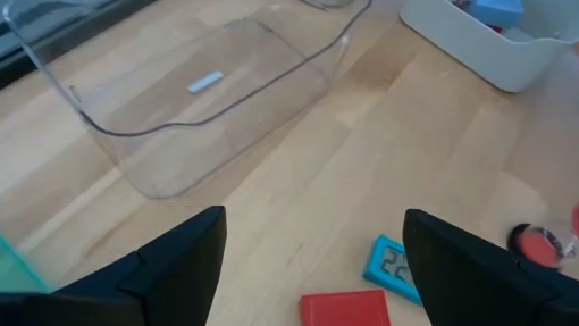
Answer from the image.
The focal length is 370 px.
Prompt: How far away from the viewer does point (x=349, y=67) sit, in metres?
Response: 0.420

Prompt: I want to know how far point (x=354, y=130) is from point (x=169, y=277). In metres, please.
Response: 0.323

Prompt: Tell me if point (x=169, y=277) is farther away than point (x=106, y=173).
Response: No.

